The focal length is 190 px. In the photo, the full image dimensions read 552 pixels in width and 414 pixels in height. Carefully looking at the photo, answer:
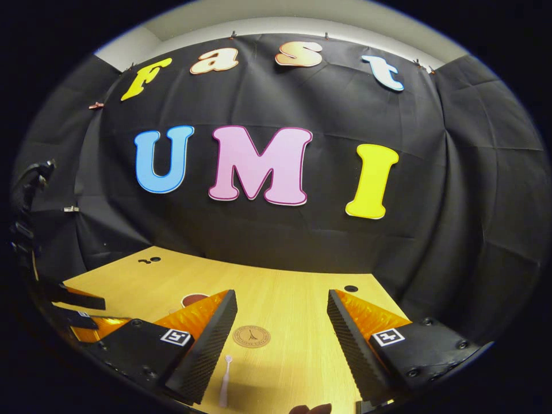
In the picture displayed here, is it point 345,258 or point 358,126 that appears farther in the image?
point 345,258

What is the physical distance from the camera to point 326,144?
0.601 m

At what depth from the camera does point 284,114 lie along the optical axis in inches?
23.38

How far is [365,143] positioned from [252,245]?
2.029 feet

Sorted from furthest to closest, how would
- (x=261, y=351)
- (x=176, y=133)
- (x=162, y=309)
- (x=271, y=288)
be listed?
(x=176, y=133), (x=271, y=288), (x=162, y=309), (x=261, y=351)

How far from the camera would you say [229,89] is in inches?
22.80

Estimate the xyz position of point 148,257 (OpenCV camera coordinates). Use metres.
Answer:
(-0.583, 0.255, 0.668)

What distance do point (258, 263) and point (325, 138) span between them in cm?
60.4

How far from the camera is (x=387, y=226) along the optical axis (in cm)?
62.8

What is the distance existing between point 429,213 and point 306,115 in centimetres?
67.8

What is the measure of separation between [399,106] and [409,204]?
0.484 meters

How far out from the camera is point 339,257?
2.232ft

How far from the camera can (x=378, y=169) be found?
1.935 feet

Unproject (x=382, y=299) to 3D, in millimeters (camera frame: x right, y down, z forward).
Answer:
(341, 330, 446)

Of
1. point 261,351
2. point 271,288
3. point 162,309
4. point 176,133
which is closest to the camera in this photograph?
point 261,351

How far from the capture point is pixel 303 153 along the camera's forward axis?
61.4 centimetres

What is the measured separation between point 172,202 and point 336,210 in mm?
656

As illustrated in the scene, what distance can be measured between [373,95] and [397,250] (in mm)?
745

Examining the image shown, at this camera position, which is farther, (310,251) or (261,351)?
(310,251)

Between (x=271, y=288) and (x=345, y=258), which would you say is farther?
(x=345, y=258)

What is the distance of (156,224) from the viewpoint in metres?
0.731

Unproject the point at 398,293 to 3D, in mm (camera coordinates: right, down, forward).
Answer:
(608, 481, 671)

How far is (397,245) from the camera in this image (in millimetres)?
636
